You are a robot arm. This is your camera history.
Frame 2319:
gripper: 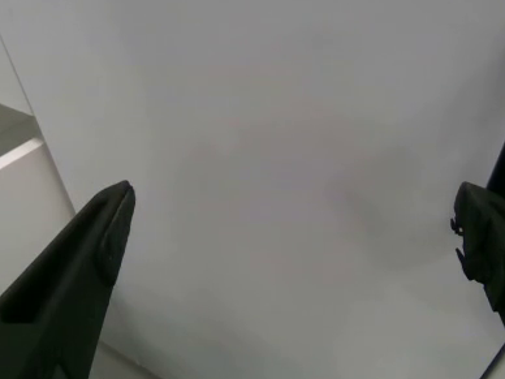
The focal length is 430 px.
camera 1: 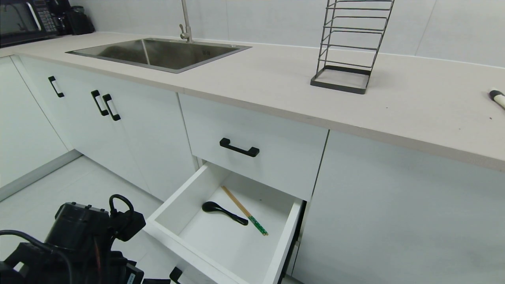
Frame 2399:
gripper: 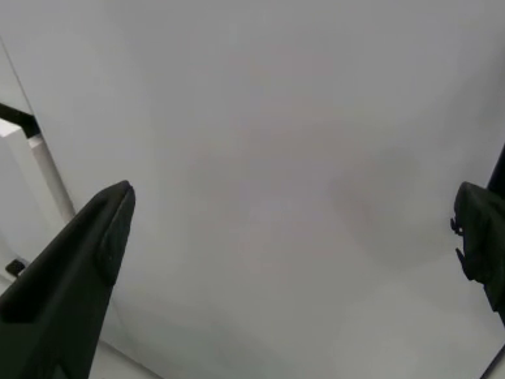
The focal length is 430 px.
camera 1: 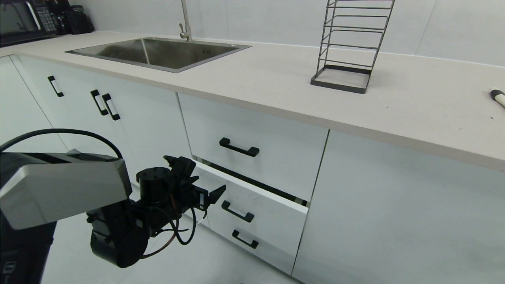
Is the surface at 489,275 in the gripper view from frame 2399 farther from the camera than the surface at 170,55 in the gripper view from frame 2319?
no
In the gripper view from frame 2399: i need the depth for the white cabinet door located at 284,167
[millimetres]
233
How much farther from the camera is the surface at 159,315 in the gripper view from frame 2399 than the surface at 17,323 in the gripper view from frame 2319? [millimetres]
394
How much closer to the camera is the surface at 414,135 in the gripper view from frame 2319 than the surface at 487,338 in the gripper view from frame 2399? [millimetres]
46
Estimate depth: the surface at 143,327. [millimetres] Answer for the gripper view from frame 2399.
525
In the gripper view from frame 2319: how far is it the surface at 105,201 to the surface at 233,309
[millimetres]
272
